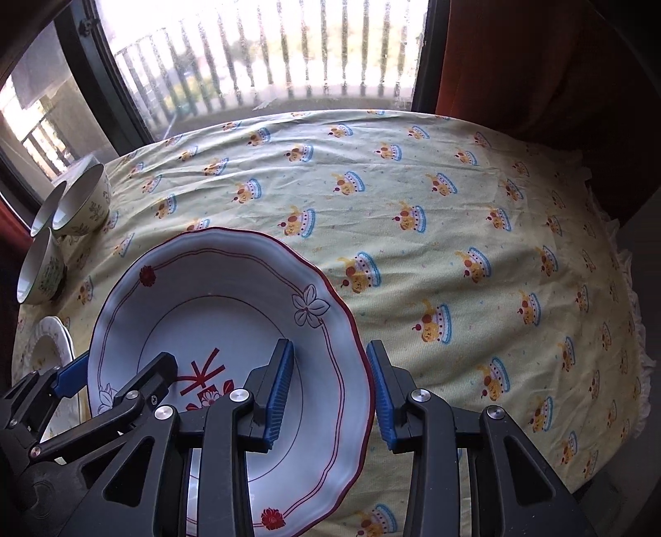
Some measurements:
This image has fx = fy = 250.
1. How much more remote from the camera is the spot at pixel (521, 235) than the spot at pixel (231, 377) in millimeters?
110
2. Tell me: the spot at pixel (236, 139) or the spot at pixel (408, 381), which is nearer the camera?
spot at pixel (408, 381)
3. Okay, the spot at pixel (335, 358) versus the spot at pixel (412, 425): which one's closer to the camera?
spot at pixel (412, 425)
4. Depth of the spot at pixel (230, 402) from the viewer in millimeters?
71
5. Roughly how far is the spot at pixel (521, 235) from the spot at pixel (230, 402) in the actual scene in millimeters?
324
